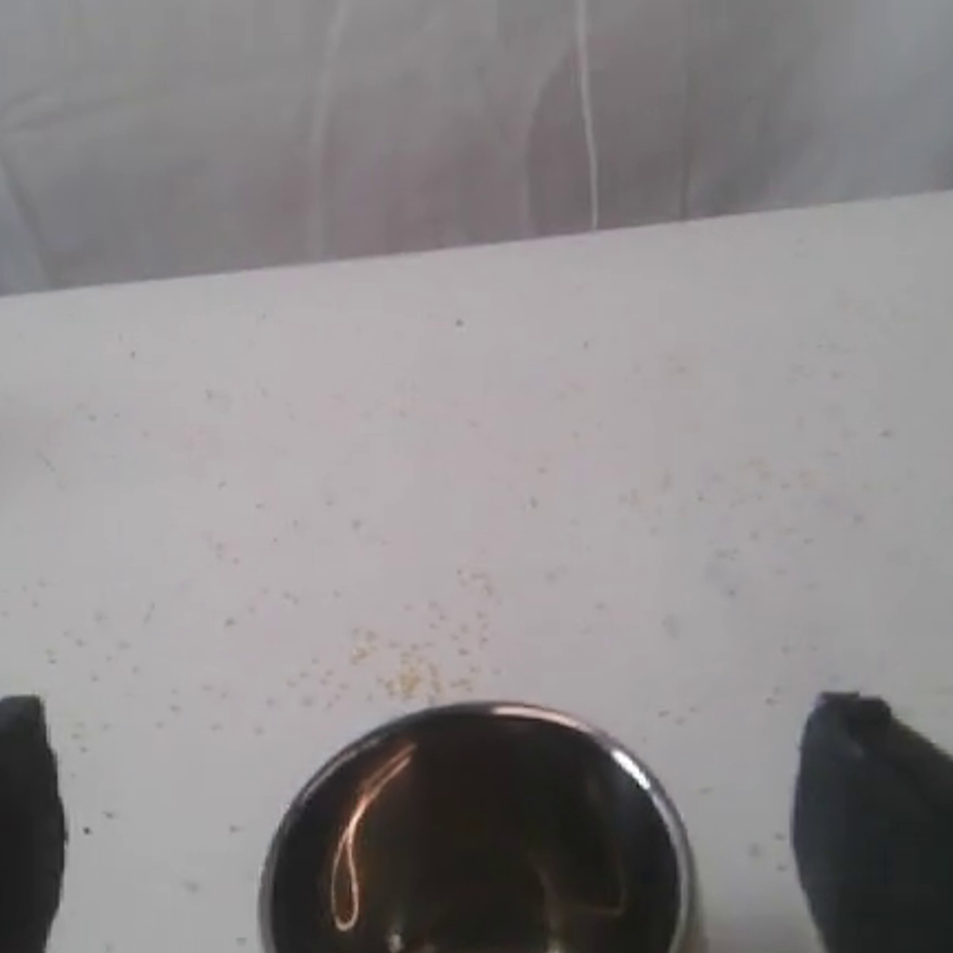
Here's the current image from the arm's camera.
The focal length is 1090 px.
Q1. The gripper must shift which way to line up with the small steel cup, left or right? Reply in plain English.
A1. The lateral correction needed for the small steel cup is to the right.

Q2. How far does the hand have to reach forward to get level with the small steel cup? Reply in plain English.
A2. Moving straight along its axis, the tool tip reaches the level of the small steel cup after 0.069 m.

